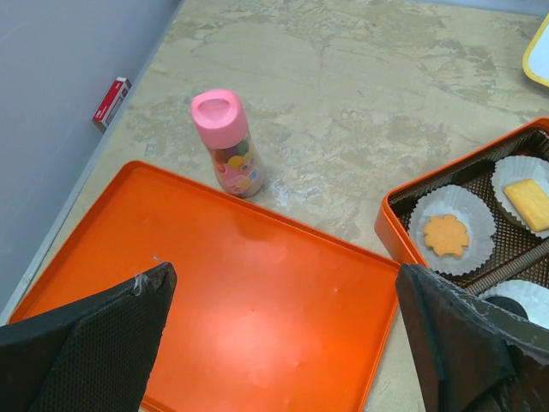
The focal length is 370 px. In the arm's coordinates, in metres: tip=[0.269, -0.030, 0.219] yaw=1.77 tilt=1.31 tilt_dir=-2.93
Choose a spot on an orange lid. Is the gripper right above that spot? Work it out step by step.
Orange lid: pixel (281, 313)
Going straight down, the gripper lands at: (309, 344)
Error right in the image ~ -0.026 m
Error up in the image ~ 0.027 m
Image right, in the arm's axes = (cos(yaw), sin(yaw)) = (cos(1.77), sin(1.77)) = (-0.198, 0.980)
Image up, in the arm's axes = (-sin(yaw), cos(yaw)) = (-0.980, -0.198)
Move = error right * image right + error up * image up = -0.026 * (-0.198, 0.980) + 0.027 * (-0.980, -0.198) = (-0.021, -0.031) m
Target = tip + move = (0.269, -0.030) + (-0.021, -0.031) = (0.248, -0.061) m
Distance to move = sqrt((-0.021)**2 + (-0.031)**2) = 0.037 m
Lined up (within 0.02 m)? 0.037 >= 0.02, so no
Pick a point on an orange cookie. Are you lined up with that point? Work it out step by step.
Orange cookie: pixel (445, 231)
Going straight down, the gripper lands at: (309, 344)
Error right in the image ~ 0.130 m
Error up in the image ~ 0.099 m
Image right, in the arm's axes = (cos(yaw), sin(yaw)) = (cos(1.77), sin(1.77)) = (-0.198, 0.980)
Image up, in the arm's axes = (-sin(yaw), cos(yaw)) = (-0.980, -0.198)
Move = error right * image right + error up * image up = 0.130 * (-0.198, 0.980) + 0.099 * (-0.980, -0.198) = (-0.123, 0.108) m
Target = tip + move = (0.269, -0.030) + (-0.123, 0.108) = (0.146, 0.078) m
Distance to move = sqrt((-0.123)**2 + 0.108**2) = 0.164 m
Lined up (within 0.02 m)? 0.164 >= 0.02, so no
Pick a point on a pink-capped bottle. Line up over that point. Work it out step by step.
Pink-capped bottle: pixel (218, 111)
Going straight down, the gripper lands at: (309, 344)
Error right in the image ~ -0.070 m
Error up in the image ~ 0.157 m
Image right, in the arm's axes = (cos(yaw), sin(yaw)) = (cos(1.77), sin(1.77)) = (-0.198, 0.980)
Image up, in the arm's axes = (-sin(yaw), cos(yaw)) = (-0.980, -0.198)
Move = error right * image right + error up * image up = -0.070 * (-0.198, 0.980) + 0.157 * (-0.980, -0.198) = (-0.140, -0.100) m
Target = tip + move = (0.269, -0.030) + (-0.140, -0.100) = (0.129, -0.130) m
Distance to move = sqrt((-0.140)**2 + (-0.100)**2) = 0.172 m
Lined up before the move (within 0.02 m)? 0.172 >= 0.02, so no
